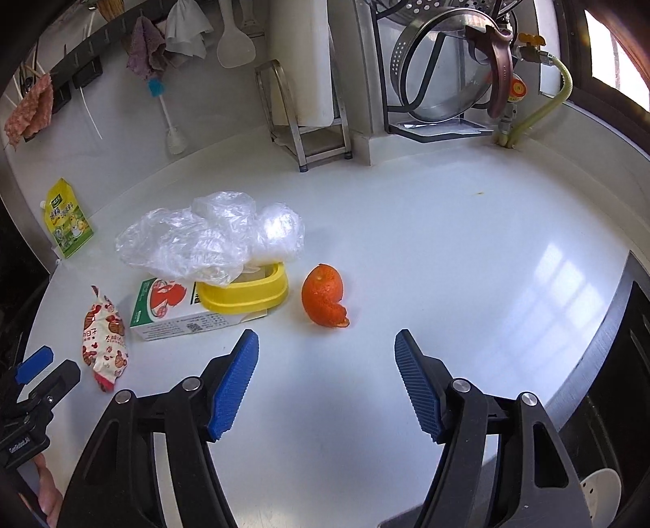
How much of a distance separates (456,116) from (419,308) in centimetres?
31.2

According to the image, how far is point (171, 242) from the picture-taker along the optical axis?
0.13 m

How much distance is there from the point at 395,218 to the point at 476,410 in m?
0.20

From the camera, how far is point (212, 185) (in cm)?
37.1

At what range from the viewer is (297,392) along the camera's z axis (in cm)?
14.0

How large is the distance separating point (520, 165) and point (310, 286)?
405 mm

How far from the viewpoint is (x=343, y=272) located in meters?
0.20

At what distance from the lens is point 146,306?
170 mm

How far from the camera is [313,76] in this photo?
19.0 centimetres

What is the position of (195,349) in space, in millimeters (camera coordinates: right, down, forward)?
(-101, 56, 169)

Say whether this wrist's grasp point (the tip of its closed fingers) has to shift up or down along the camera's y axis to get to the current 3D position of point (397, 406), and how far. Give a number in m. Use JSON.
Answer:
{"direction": "down", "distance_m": 0.037}

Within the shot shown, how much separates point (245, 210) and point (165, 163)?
0.43 meters

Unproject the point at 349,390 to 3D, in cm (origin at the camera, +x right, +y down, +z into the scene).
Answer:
(1.3, 6.7, 13.7)

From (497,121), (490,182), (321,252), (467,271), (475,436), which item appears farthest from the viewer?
(497,121)

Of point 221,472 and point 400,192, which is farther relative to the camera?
point 400,192

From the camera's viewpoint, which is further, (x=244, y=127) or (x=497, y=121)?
(x=244, y=127)

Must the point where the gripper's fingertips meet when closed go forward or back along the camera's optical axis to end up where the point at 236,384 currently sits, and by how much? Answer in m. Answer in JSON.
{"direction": "back", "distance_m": 0.043}

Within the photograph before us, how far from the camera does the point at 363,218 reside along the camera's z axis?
24.0 cm

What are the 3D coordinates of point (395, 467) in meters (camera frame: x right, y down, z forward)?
(0.037, 0.102, 0.101)

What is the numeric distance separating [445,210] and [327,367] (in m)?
0.19

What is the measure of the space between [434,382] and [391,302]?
0.325 feet

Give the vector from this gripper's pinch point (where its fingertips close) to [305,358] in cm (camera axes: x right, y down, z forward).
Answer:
(-1.4, 1.6, 2.5)

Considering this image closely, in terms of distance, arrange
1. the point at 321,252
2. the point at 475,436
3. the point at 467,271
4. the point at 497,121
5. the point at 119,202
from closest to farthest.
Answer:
the point at 475,436 < the point at 467,271 < the point at 321,252 < the point at 497,121 < the point at 119,202

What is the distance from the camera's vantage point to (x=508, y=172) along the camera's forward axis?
0.912 feet

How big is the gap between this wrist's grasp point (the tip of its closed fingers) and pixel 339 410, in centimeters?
4.0

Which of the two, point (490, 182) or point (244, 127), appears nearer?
point (490, 182)

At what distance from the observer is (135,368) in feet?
0.53
